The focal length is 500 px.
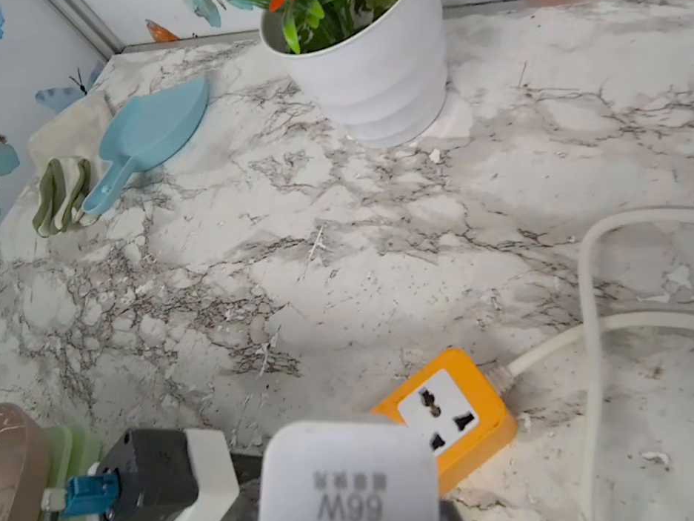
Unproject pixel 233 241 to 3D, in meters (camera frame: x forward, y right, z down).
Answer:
(0.439, -0.101, -0.016)

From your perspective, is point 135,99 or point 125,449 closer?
point 125,449

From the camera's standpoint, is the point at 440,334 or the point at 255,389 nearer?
the point at 440,334

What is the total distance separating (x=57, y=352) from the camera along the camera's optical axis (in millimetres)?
477

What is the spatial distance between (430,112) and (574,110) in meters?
0.101

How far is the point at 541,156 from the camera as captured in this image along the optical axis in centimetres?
34.7

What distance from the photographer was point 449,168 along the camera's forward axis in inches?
14.77

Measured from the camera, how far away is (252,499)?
0.689 ft

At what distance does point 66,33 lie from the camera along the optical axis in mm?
737

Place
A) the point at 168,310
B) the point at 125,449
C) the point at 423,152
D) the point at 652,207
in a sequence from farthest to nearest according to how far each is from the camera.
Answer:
the point at 168,310
the point at 423,152
the point at 652,207
the point at 125,449

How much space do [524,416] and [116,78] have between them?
2.247 feet

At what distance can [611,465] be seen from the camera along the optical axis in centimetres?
25.1

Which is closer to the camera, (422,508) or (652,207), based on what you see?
(422,508)

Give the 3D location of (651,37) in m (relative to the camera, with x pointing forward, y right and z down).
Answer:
(0.352, 0.212, -0.146)

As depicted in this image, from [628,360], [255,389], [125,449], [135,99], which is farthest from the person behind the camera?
[135,99]

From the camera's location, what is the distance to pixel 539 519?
253mm

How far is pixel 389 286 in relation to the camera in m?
0.351

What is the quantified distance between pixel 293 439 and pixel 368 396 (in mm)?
245

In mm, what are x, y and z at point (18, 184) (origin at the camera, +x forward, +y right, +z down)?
(721, -489, -107)

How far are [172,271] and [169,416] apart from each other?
12.9 centimetres

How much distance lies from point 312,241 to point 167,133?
0.262m

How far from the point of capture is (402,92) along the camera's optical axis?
35.0 centimetres

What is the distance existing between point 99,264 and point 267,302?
0.233 meters
